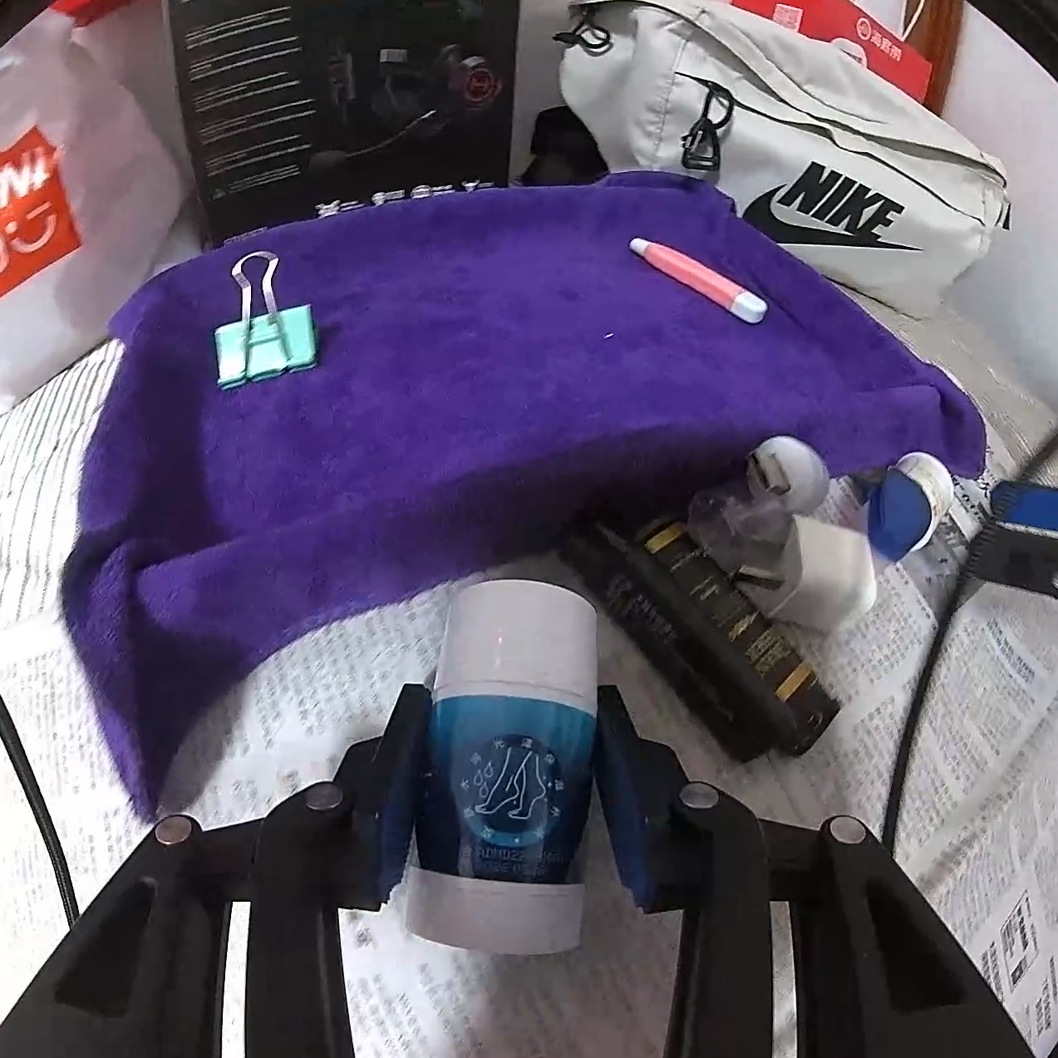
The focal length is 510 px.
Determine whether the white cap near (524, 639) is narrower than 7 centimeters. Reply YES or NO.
YES

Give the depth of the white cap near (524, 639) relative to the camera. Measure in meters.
0.099 meters

